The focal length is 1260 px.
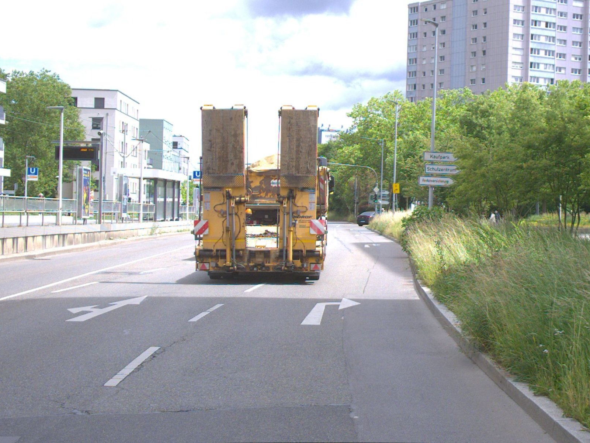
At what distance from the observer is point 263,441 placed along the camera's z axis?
326 inches

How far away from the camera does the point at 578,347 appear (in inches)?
389

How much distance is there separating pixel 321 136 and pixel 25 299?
22.7 ft

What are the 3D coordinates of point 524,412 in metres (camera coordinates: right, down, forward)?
(1.73, 1.43, 9.51)

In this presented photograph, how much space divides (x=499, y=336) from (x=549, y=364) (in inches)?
84.6

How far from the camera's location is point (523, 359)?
34.7ft

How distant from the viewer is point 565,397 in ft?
30.1

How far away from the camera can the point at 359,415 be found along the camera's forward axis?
9.51 metres

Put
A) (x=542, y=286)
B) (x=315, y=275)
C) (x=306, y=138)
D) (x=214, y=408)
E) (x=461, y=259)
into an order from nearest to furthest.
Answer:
(x=214, y=408) → (x=542, y=286) → (x=461, y=259) → (x=306, y=138) → (x=315, y=275)

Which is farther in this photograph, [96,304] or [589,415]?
[96,304]

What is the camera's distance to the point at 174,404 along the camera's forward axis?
390 inches

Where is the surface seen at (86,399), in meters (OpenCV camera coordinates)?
(-1.66, 1.41, 10.06)

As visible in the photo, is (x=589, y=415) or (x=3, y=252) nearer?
(x=589, y=415)

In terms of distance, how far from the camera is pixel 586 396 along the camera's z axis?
8629 mm

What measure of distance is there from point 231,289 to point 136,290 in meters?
1.73

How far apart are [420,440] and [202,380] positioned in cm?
321

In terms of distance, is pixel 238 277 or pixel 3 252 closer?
pixel 238 277

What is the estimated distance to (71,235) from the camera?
139 ft

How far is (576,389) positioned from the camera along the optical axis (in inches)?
352

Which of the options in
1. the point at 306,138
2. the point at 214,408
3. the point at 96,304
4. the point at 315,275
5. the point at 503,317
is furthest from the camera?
the point at 315,275

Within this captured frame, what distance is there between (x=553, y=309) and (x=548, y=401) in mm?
1383

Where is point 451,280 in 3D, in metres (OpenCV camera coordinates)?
(2.36, 0.88, 19.06)

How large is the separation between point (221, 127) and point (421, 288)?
4.92 m
